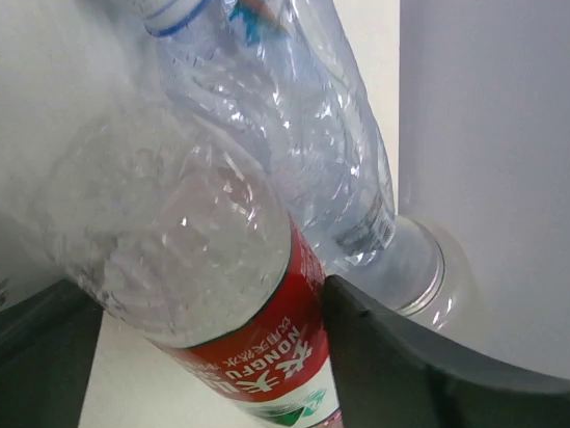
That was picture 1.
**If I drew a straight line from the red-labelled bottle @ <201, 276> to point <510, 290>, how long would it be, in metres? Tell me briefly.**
They're about 0.264 metres apart.

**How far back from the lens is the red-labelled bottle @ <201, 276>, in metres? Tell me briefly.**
Looks like 0.109 metres.

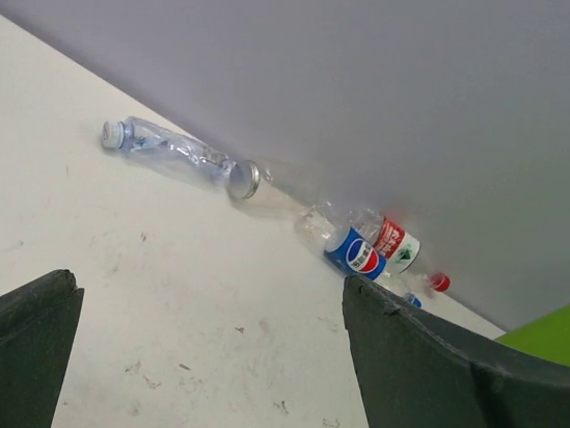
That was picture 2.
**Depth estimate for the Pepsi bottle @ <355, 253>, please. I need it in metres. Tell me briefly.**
About 0.681 metres from the camera.

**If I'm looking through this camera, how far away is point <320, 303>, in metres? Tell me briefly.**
I'd say 0.637 metres.

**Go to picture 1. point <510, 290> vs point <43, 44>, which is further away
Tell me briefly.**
Farther: point <510, 290>

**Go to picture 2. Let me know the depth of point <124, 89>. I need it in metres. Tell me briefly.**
Roughly 0.638 metres from the viewpoint.

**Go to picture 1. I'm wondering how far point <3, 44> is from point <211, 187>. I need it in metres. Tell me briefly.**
The distance is about 0.063 metres.

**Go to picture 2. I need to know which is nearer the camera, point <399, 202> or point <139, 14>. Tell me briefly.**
That would be point <139, 14>.

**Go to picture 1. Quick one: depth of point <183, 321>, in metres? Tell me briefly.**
Depth: 0.110 metres.

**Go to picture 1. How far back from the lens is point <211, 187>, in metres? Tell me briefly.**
Looks like 0.112 metres.

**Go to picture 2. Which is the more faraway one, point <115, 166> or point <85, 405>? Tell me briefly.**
Point <115, 166> is the farther one.

